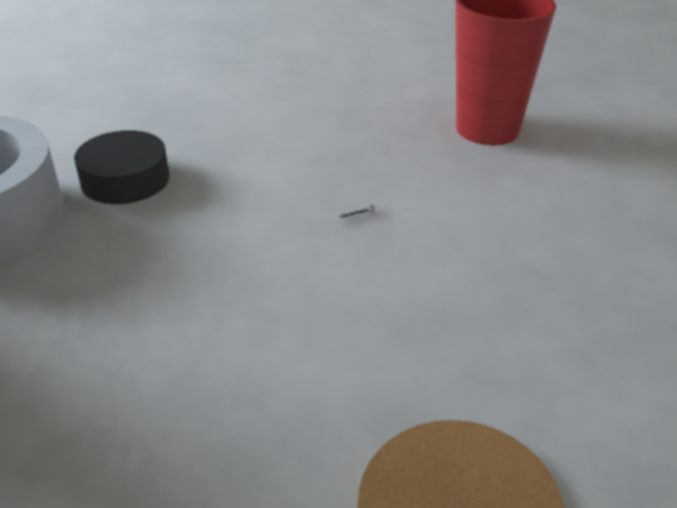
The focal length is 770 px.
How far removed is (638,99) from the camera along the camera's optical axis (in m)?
0.646

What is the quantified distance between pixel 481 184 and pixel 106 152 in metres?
0.261

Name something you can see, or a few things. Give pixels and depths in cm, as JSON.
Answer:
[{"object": "cup", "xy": [498, 58], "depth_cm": 53.1}]

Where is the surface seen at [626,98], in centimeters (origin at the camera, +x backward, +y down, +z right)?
(-64.8, -13.5, 25.0)

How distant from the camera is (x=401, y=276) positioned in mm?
467

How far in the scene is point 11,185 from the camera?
1.494 ft

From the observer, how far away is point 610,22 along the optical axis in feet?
2.553

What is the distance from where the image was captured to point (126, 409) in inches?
15.35

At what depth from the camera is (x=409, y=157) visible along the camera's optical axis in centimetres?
57.1

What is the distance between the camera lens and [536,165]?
22.21 inches

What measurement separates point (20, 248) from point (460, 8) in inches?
12.91

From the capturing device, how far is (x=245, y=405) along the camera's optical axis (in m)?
0.391

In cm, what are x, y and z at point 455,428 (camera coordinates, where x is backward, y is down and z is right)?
(-37.4, 8.5, 5.7)
